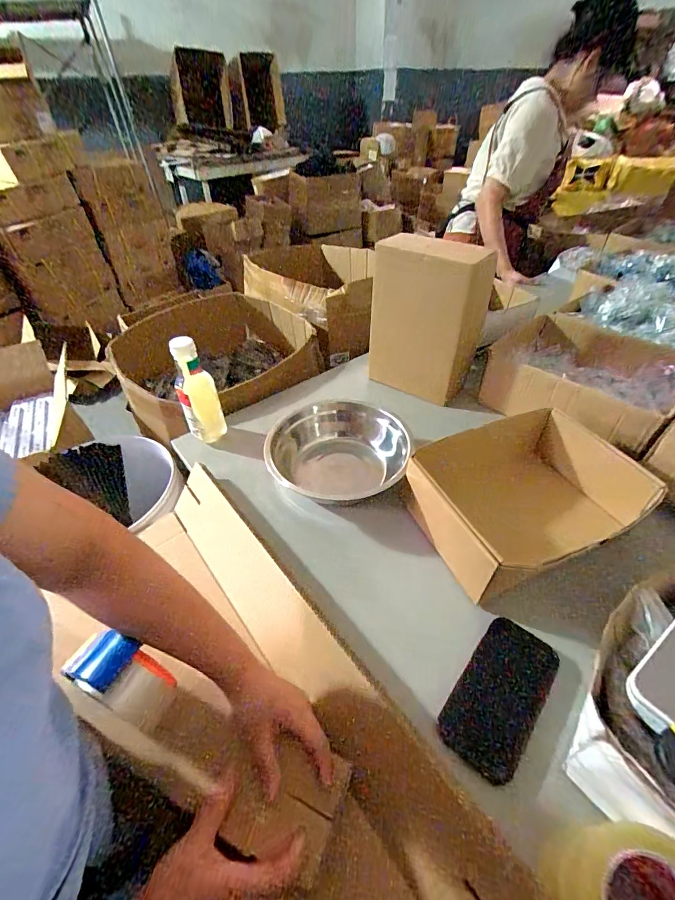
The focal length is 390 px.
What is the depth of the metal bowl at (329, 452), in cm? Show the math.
Edge pixels: (263, 451), (413, 451)
True size: about 26.9 cm
Apparent size = 413 - 263 = 150 px
Depth = focal length * true size / apparent size = 390 * 26.9 / 150 = 69.9 cm
